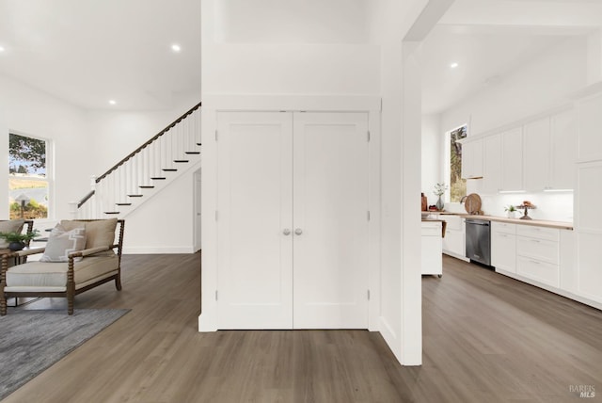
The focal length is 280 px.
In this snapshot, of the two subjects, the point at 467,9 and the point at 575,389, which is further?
the point at 467,9

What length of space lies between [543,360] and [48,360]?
3940 mm

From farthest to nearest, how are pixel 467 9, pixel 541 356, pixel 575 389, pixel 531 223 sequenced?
1. pixel 531 223
2. pixel 467 9
3. pixel 541 356
4. pixel 575 389

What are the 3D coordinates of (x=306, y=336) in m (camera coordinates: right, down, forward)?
(0.05, 1.27, 2.58)

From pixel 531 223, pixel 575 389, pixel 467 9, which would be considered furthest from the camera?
pixel 531 223

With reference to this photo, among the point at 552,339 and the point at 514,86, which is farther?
the point at 514,86

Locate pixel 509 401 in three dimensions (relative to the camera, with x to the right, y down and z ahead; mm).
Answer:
(1318, 1264, 1739)

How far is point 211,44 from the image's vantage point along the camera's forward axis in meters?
2.65

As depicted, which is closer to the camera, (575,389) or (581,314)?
(575,389)

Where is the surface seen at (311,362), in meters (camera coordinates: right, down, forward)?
(0.09, 1.27, 2.18)

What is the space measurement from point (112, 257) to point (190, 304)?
140 cm

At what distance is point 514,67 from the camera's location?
489 centimetres

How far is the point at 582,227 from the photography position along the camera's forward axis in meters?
3.29

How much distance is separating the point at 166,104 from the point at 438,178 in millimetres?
7501

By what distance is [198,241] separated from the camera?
21.9ft

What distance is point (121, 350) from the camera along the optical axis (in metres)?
2.34

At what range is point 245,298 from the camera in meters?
2.69

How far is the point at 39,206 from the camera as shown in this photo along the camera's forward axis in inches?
246

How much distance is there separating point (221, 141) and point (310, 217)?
1139mm

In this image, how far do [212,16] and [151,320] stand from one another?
3.18 meters

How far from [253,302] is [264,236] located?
654 millimetres

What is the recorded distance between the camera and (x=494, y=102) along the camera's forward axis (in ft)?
18.0

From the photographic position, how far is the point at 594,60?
11.3ft
